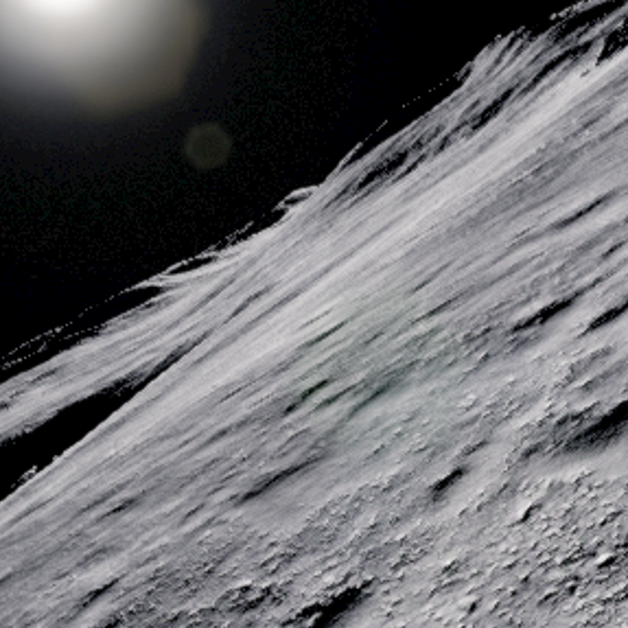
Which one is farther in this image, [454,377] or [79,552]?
[79,552]

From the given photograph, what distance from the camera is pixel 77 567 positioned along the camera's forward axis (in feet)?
31.6

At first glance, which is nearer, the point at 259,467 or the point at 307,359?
the point at 259,467

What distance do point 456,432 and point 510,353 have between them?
1351 mm

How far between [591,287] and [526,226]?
4868 mm

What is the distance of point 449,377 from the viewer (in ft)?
26.0

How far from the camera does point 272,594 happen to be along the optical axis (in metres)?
5.86

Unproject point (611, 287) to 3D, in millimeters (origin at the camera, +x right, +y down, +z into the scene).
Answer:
(2941, -332, 7409)

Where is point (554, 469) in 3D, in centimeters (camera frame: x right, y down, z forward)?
(154, 96, 502)

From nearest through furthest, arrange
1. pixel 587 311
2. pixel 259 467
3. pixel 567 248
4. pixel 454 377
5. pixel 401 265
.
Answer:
pixel 587 311 → pixel 454 377 → pixel 259 467 → pixel 567 248 → pixel 401 265

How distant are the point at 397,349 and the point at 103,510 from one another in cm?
547

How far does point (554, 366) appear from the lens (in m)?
6.54

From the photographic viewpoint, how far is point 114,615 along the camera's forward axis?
7353 millimetres

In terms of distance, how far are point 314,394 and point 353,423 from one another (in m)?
2.24

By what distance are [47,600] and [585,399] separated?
7006mm

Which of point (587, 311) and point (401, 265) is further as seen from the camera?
point (401, 265)

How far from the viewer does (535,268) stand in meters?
9.75

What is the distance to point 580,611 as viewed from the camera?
147 inches

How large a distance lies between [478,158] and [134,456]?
201ft

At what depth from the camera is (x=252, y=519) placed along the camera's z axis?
7.52 m

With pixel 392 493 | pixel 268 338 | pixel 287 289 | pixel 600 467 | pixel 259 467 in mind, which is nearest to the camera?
pixel 600 467

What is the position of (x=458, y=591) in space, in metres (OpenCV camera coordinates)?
(0.80, 1.54, 4.48)

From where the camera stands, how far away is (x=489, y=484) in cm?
538
